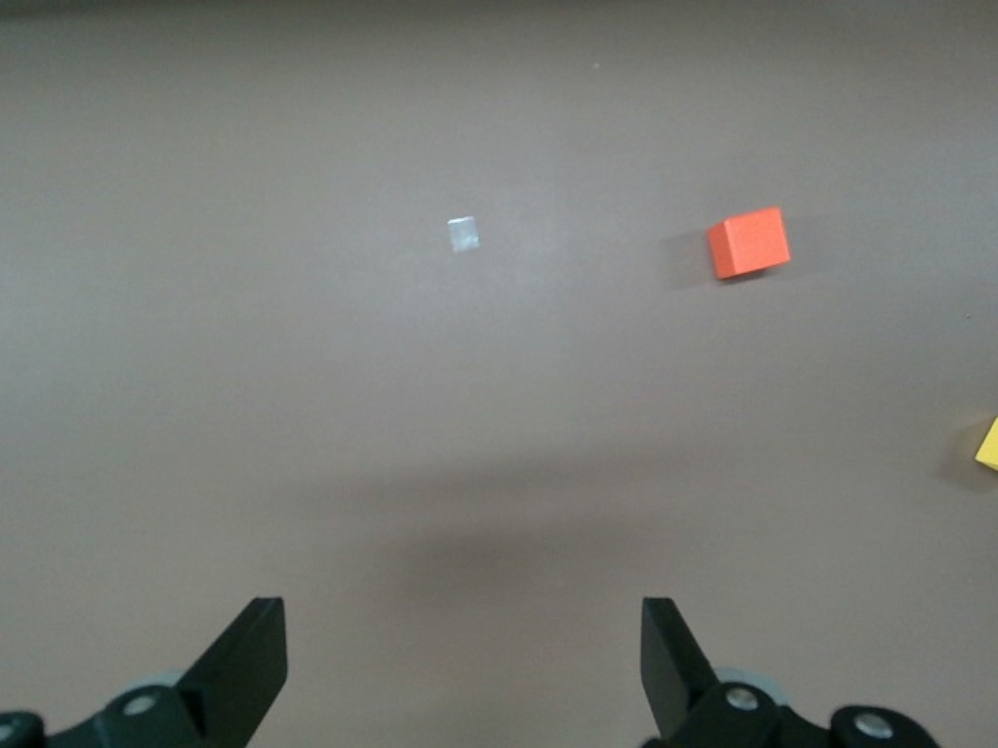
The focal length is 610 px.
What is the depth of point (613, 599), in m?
0.588
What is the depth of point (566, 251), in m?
0.569
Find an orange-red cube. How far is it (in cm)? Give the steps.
Position in the image: (750, 240)
Edge pixels: (741, 216), (755, 270)
Apparent size = √((755 − 741)² + (270 − 216)²) = 56 px
Actual size ≈ 4.9 cm
Depth = focal length × actual size / apparent size = 610 × 4.9 / 56 = 53.4 cm
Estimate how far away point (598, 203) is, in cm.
56.6
